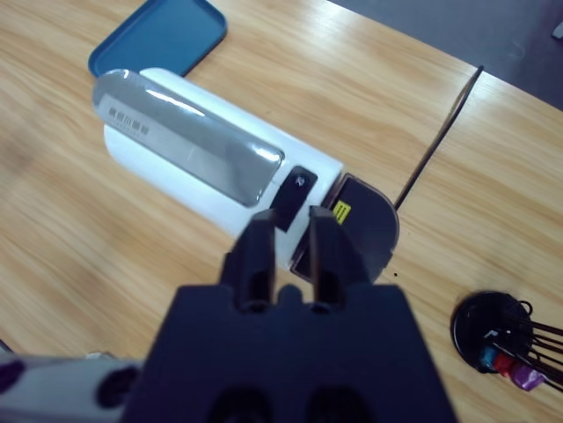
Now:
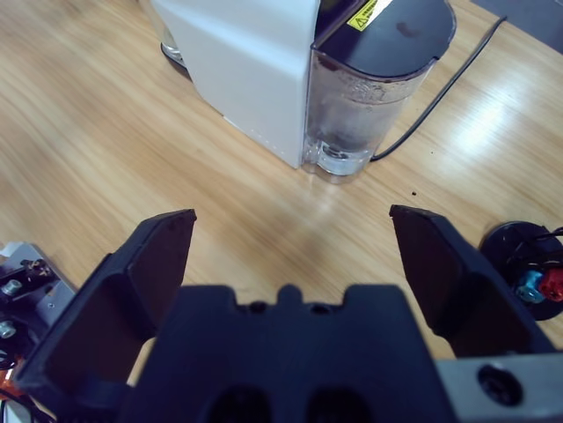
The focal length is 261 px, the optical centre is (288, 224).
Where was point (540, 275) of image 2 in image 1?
[494, 352]
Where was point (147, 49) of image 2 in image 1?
hidden
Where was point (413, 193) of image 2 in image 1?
[395, 274]
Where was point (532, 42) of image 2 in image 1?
[511, 92]
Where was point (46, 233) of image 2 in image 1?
[114, 342]
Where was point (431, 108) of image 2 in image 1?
[407, 192]
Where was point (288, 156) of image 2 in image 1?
hidden
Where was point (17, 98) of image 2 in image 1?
[53, 226]
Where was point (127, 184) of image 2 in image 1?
[165, 295]
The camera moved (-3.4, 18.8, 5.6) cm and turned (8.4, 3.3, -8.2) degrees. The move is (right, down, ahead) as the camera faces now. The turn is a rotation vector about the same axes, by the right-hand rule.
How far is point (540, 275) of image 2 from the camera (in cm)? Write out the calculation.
In image 1: (494, 352)
Lens distortion: small
Without the rotation = (494, 352) rotated by (-8.4, -3.3, 8.2) degrees = (465, 426)
Parallax in y = 426 - 275 = 151 px
Pixels from centre = 426 - 224 = 202 px
Depth = (focal length * move down - pixels from centre * move ahead) / parallax = (261 * 18.8 - 202 * 5.6) / 151 = (4906.8 - 1131.2) / 151 = 3775.6 / 151 = 25.0 cm
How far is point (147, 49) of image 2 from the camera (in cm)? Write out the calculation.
In image 1: hidden, so can't triangulate
Estimated depth ~ 37.8 cm
